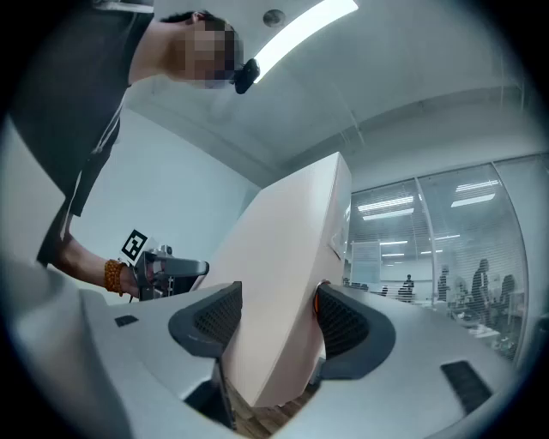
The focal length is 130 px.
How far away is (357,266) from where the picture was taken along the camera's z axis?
1.19 metres

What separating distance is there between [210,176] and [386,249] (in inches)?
87.69

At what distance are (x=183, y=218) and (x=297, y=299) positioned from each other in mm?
1636

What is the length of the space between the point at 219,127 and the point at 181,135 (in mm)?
649

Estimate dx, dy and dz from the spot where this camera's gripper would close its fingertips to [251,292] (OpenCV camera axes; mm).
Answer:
(-16, 19, 9)

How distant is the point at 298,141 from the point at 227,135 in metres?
1.25

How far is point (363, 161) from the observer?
151.4 cm

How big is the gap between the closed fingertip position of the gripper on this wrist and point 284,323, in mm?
38

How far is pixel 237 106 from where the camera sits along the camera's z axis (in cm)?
165.9

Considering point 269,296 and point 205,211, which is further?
point 205,211

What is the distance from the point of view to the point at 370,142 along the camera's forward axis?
149.5cm

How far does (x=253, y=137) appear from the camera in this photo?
2.23 meters

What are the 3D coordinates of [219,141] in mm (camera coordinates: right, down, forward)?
(-907, -1275, 1818)

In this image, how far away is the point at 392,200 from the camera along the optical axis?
1.11 meters

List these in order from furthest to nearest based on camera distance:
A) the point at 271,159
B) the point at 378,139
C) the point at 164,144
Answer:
the point at 271,159
the point at 378,139
the point at 164,144

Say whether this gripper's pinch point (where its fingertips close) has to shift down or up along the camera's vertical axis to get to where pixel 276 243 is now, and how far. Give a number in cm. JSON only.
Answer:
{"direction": "up", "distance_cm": 2.6}

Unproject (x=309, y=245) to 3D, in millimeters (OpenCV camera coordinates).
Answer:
(32, 24, 116)

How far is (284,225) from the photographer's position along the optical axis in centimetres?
14.8

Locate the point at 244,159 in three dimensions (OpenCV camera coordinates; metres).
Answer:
(-0.524, -1.054, 2.104)

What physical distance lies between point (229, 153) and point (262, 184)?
775 millimetres

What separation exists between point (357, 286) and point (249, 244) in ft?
4.73

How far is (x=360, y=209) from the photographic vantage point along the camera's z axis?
1371 mm

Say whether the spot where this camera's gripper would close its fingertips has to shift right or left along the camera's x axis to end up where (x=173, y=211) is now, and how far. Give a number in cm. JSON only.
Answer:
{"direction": "left", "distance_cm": 115.2}

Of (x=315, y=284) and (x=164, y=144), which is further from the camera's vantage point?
(x=164, y=144)

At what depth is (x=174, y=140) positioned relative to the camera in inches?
52.04

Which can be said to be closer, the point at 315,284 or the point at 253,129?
the point at 315,284

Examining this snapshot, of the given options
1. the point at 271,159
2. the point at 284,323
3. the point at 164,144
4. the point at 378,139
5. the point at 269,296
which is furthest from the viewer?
the point at 271,159
